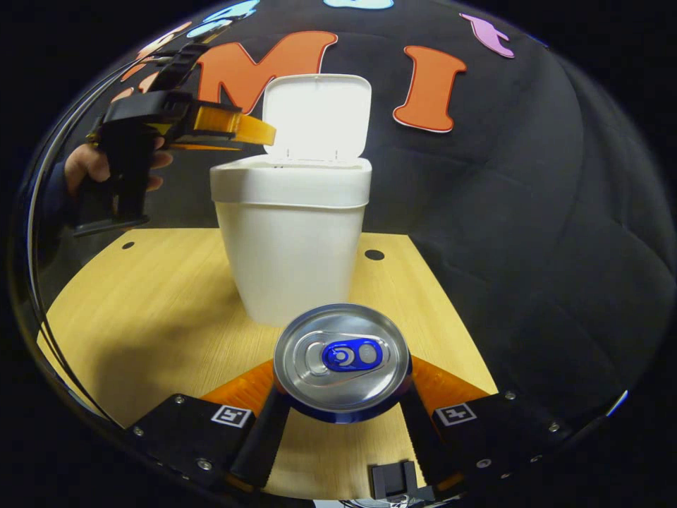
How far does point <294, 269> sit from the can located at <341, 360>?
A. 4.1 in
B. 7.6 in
B
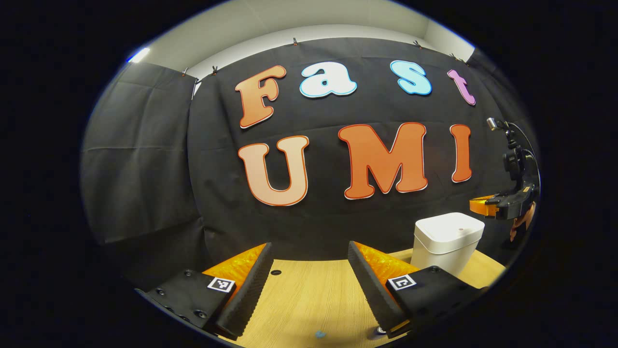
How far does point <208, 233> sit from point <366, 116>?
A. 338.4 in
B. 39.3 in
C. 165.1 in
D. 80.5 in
B
